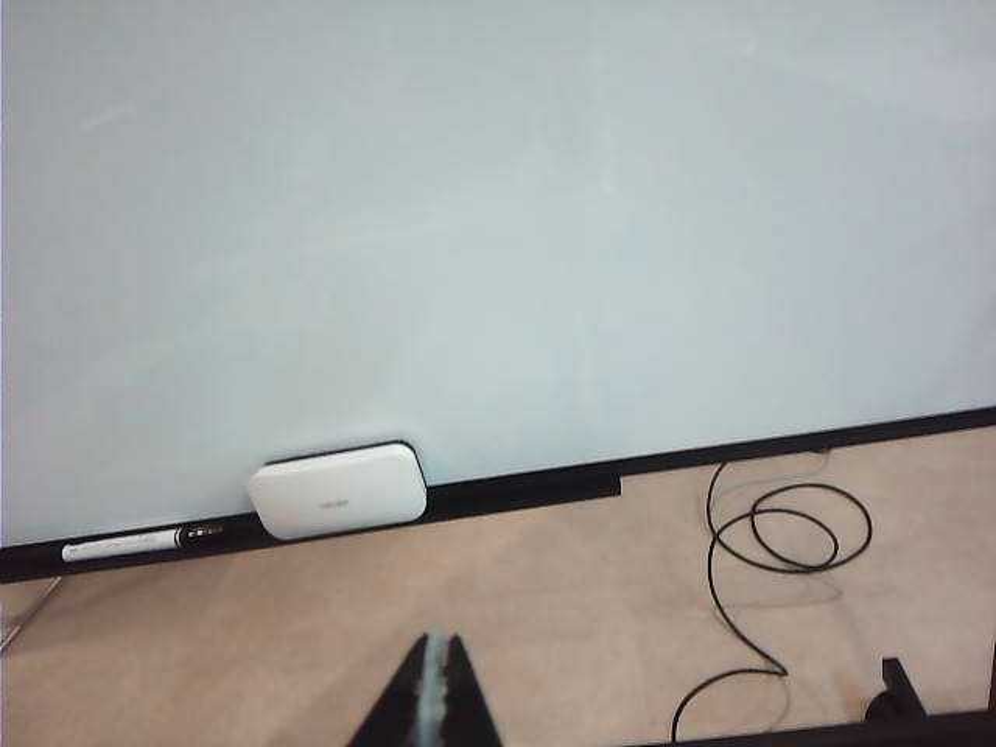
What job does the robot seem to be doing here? It may be about to pick something up from the board's ledge, perhaps to wipe or write on the board, but the photo doesn't make this certain.
Before I pick it up, is the white rounded eraser seen at (338, 489) wider than 100 mm? (Y/N) N
how long is the white rounded eraser seen at (338, 489)
In millimeters, please. Answer in a sentence. Tip to tip, the white rounded eraser seen at (338, 489) measures about 135 mm.
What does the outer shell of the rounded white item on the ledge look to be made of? Smooth white plastic
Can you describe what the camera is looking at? A blank whiteboard fills most of the view, with a black ledge along its lower edge holding a white rounded object and a marker. Below it is a tan surface with a loosely looped black cable on the right. The dark tip of a gripper pokes in at the bottom.
